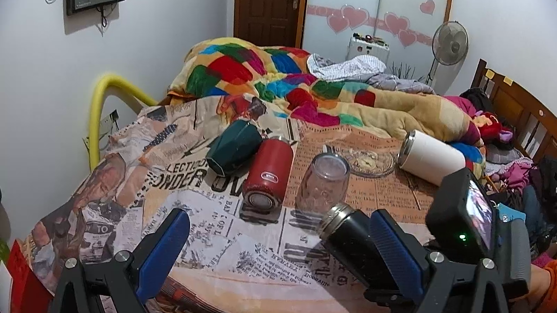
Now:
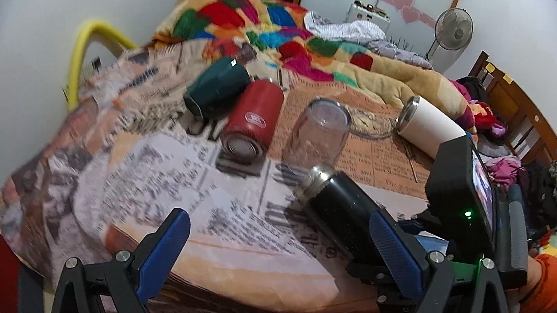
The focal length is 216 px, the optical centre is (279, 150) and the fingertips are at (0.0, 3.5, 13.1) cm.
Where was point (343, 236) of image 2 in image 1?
[360, 266]
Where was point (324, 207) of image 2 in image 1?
[343, 241]
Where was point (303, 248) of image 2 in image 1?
[317, 278]
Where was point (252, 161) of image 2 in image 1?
[270, 211]
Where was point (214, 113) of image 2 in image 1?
[234, 171]
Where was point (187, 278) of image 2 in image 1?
[220, 308]
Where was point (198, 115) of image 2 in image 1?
[220, 174]
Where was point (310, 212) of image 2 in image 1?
[330, 246]
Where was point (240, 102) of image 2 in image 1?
[255, 162]
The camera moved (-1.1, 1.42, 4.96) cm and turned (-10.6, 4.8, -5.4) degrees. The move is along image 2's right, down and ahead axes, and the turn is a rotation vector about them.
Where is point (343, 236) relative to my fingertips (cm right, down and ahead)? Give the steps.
Match in image 1: (360, 266)
Lens distortion: too large to triangulate
Depth ≈ 18.5 cm
Right of the camera ≈ 6.1 cm
Down from the camera ≈ 8.2 cm
From the fingertips = (right, down, depth) - fingertips = (6.1, 8.2, 18.5) - (0.0, 3.5, 13.1) = (6.1, 4.7, 5.4) cm
Between the fingers? no
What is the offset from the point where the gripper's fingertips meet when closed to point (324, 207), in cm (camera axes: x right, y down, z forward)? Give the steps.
Match in image 1: (343, 241)
Lens distortion: too large to triangulate
Depth ≈ 19.5 cm
Right of the camera ≈ 4.3 cm
Down from the camera ≈ 5.4 cm
From the fingertips = (right, down, depth) - fingertips = (4.3, 5.4, 19.5) - (0.0, 3.5, 13.1) = (4.3, 1.9, 6.4) cm
Between the fingers? no
